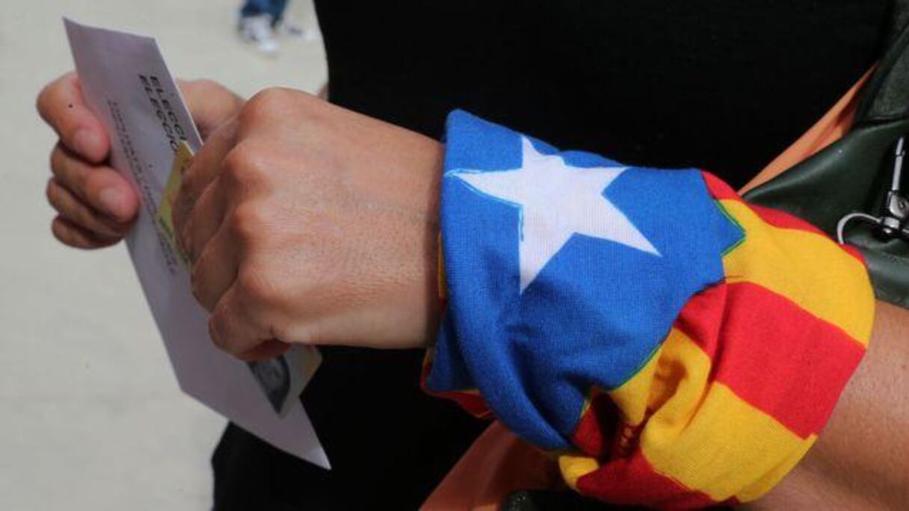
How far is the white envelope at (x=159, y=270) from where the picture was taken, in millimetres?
805
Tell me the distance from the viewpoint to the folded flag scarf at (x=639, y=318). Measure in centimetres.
57.2
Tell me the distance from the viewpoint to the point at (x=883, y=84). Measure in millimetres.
647
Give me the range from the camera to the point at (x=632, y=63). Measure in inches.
28.6
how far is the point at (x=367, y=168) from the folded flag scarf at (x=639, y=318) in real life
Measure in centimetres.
11.8
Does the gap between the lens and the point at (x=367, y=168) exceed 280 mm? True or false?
True.
